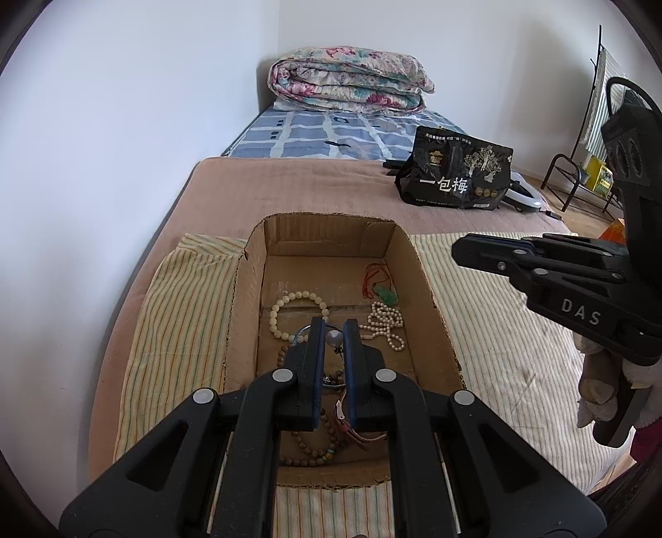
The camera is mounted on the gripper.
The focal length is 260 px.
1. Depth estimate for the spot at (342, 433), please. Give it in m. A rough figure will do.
~0.17 m.
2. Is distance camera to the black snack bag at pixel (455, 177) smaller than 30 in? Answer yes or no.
Yes.
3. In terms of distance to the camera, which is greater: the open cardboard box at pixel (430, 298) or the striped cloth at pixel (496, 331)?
The striped cloth.
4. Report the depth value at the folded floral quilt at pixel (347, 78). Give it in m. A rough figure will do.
~0.90 m.
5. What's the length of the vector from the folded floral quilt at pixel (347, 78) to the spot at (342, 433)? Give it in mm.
~1175 mm.
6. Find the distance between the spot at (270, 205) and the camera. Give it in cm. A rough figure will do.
~41 cm.
